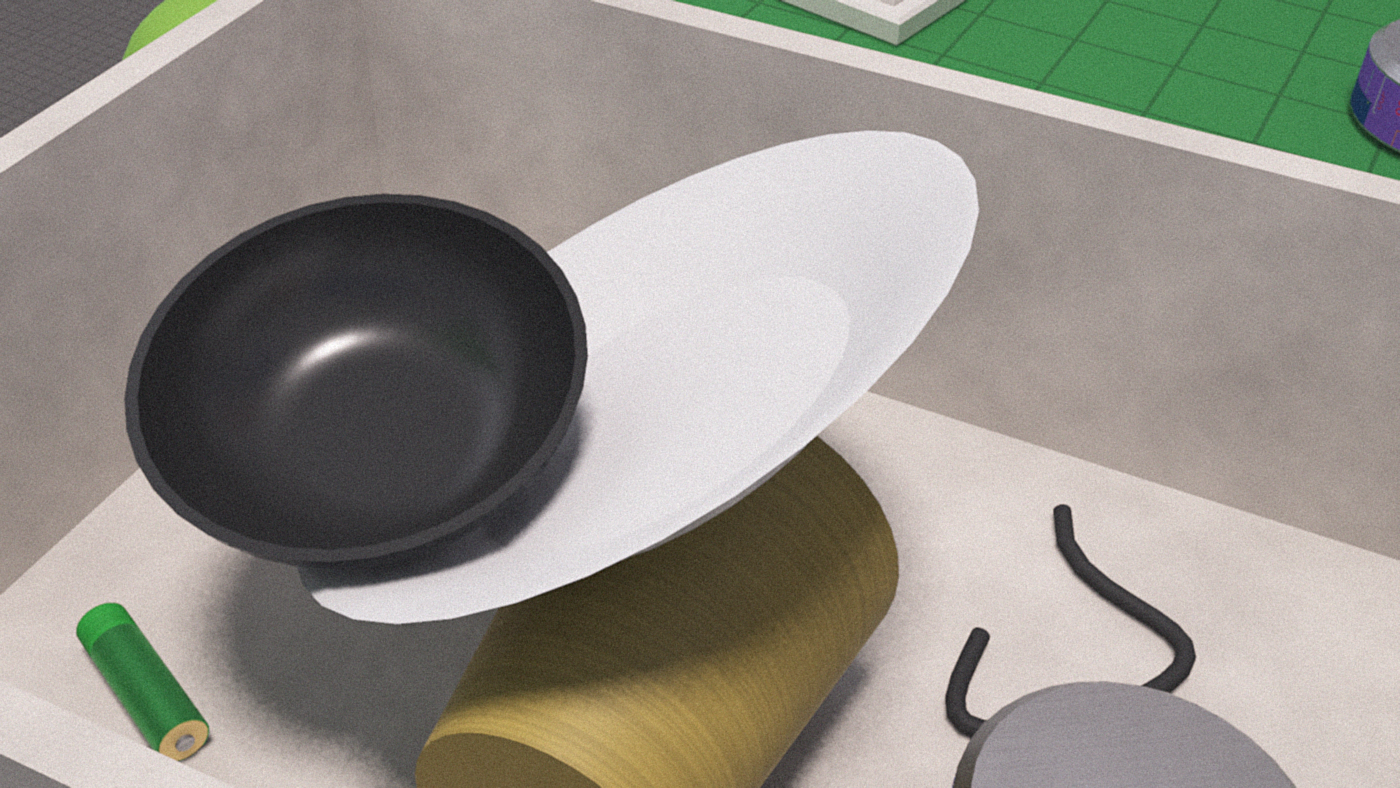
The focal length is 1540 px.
Operator: What distance separates the battery @ [142, 681] from the plate @ [705, 358]? [inches] Round it. Format: JSON
Robot: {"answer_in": 7}
Operator: how far away is the plate @ [705, 358] from the camera in this shot
[inches] Round it. Format: JSON
Robot: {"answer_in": 15}
Operator: Please report the distance between the lens and the bowl @ [357, 380]. [inches] Round it. Format: JSON
Robot: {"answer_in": 15}
Operator: Next: the battery @ [142, 681] or pixel [684, 543], which is closer to the camera? Format: JSON
Robot: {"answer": "pixel [684, 543]"}
Operator: is pixel [750, 424] more distant from the lens than pixel [1204, 314]
Format: JSON
Robot: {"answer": false}
Operator: What's nearer the camera in this picture, pixel [788, 581] or pixel [82, 88]? Format: JSON
Robot: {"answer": "pixel [788, 581]"}
